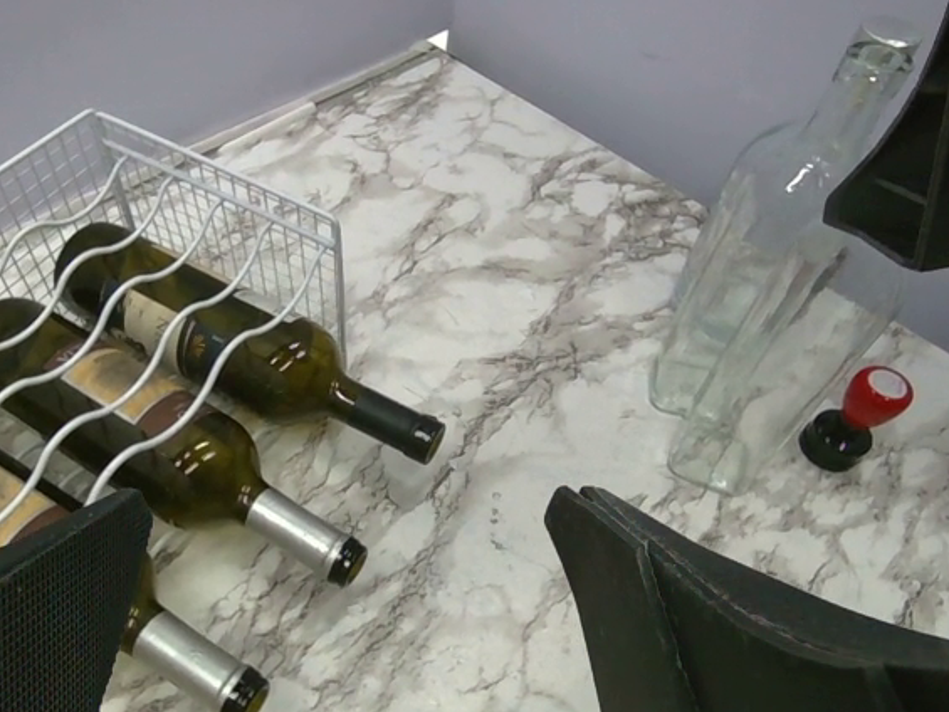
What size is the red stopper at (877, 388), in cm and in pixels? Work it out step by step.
True span ≈ 3.8 cm
Opposite edges: (877, 366), (877, 425)
Apparent span = 425 - 366 = 59 px
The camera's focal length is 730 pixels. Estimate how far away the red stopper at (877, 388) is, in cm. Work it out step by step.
Depth = focal length * true span / apparent span = 730 * 3.8 / 59 = 47.0 cm
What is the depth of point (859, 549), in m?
0.47
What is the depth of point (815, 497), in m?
0.49
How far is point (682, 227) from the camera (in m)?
0.66
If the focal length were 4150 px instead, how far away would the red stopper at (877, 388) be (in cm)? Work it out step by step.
Depth = focal length * true span / apparent span = 4150 * 3.8 / 59 = 267.3 cm
